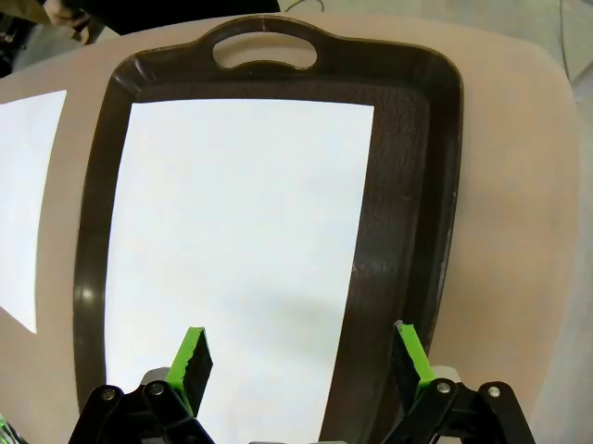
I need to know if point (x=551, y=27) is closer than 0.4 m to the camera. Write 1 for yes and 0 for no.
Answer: 0
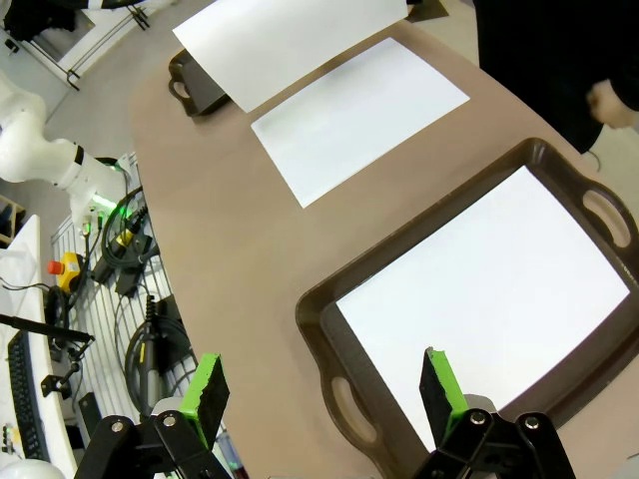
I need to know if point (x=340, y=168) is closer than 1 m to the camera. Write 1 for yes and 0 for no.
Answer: 1
